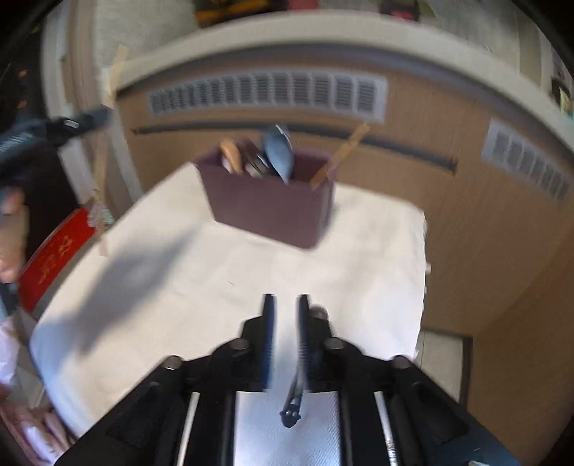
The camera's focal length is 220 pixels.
Q: What depth does the camera see the spot at column 442, row 337 at?
a. 30.0 cm
b. 65.6 cm
A: b. 65.6 cm
Q: Is the spot at column 260, row 196 less than 60 cm from the camera?
a. Yes
b. No
A: a. Yes
Q: More than 50 cm between the camera and the spot at column 320, row 206?
a. Yes
b. No
A: b. No
Q: What's the depth to the spot at column 305, row 238?
a. 27.8 cm
b. 12.8 cm
A: a. 27.8 cm
Q: More than 40 cm between the camera and the spot at column 434, row 337?
a. No
b. Yes
A: b. Yes
